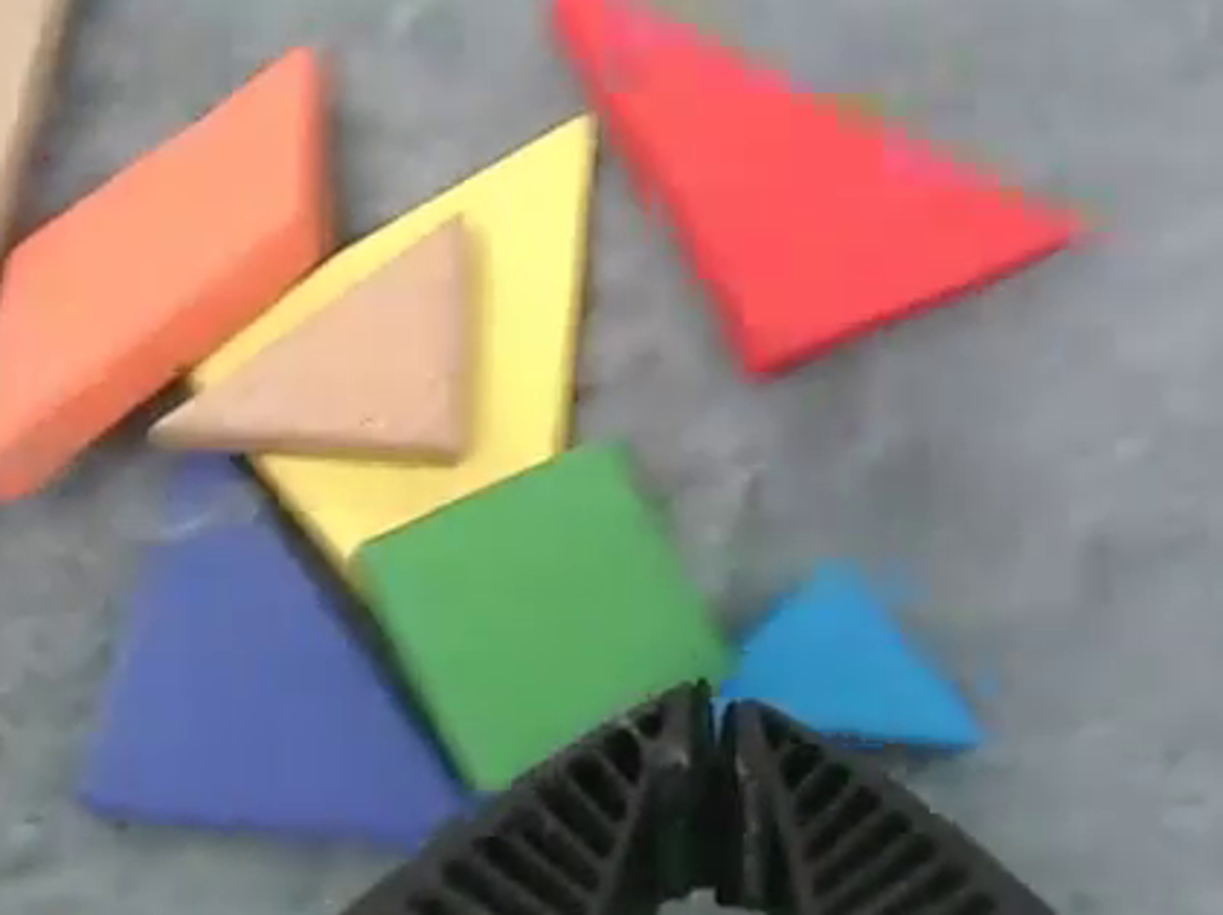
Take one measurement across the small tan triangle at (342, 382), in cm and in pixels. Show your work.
True span ≈ 2.0 cm
Edges: (302, 323), (394, 457)
Span in the image = sqrt((394 - 302)^2 + (457 - 323)^2) = 163 px
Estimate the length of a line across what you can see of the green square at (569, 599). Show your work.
True span ≈ 3.8 cm
Edges: (406, 678), (673, 550)
Span in the image = sqrt((673 - 406)^2 + (678 - 550)^2) = 296 px
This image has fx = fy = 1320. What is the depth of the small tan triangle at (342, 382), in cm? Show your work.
Distance from the camera = focal length * true span / span in the image = 1320 * 2.0 / 163 = 16.2 cm
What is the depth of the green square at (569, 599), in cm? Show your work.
Distance from the camera = focal length * true span / span in the image = 1320 * 3.8 / 296 = 16.9 cm
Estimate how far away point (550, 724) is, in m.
0.166
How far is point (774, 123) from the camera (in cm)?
21.4
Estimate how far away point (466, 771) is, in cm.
16.2
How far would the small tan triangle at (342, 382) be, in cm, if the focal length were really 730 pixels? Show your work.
Distance from the camera = focal length * true span / span in the image = 730 * 2.0 / 163 = 9.0 cm
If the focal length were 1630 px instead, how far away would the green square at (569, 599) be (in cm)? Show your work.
Distance from the camera = focal length * true span / span in the image = 1630 * 3.8 / 296 = 20.9 cm
